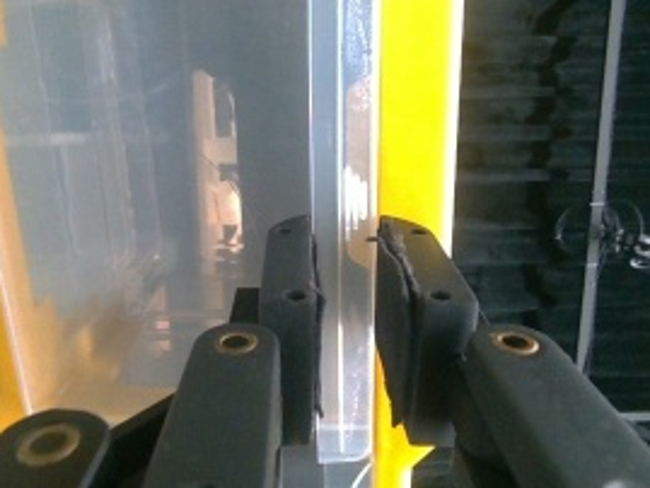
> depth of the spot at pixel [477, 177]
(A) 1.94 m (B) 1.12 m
A
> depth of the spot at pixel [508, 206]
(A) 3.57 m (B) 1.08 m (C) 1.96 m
C
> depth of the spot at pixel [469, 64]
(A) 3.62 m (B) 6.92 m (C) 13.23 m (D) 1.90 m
D
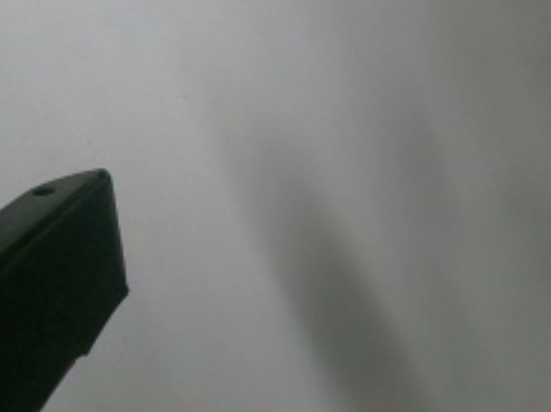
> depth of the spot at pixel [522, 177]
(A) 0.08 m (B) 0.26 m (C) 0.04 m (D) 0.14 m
D
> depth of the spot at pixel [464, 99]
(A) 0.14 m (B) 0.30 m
A
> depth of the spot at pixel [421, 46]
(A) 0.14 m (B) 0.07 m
A
